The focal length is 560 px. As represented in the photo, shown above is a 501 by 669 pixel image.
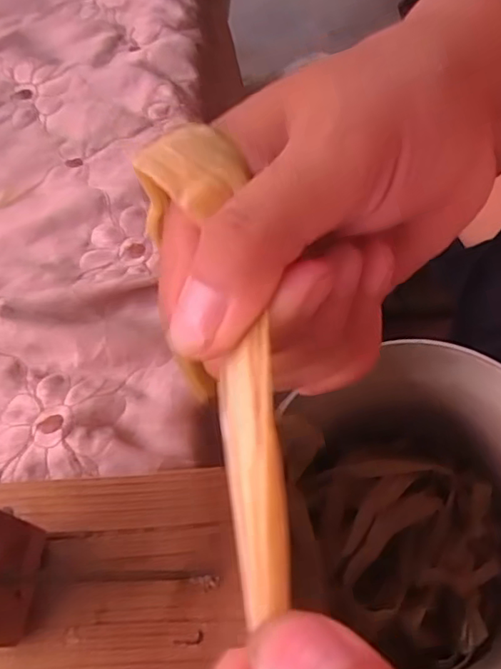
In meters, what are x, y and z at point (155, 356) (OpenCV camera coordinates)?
(-0.049, 0.010, 0.328)

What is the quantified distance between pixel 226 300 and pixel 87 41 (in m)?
0.445

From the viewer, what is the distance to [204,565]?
24.4 cm

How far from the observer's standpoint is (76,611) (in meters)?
0.240

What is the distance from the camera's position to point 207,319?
127 mm

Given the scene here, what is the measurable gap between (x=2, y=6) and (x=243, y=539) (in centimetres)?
56.3

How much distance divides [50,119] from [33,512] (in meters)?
0.302

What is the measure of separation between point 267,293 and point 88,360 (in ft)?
0.728

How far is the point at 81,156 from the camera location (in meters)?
0.410

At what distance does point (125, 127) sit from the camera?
16.53 inches

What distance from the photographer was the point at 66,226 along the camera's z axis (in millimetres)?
381

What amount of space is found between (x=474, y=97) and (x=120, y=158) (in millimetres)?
303

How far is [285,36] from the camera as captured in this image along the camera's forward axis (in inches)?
42.33

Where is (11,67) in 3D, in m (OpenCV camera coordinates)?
(-0.183, -0.215, 0.464)

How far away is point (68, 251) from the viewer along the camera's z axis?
0.373m

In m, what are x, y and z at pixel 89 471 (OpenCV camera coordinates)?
(-0.074, 0.064, 0.295)

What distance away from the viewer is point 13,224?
0.387m
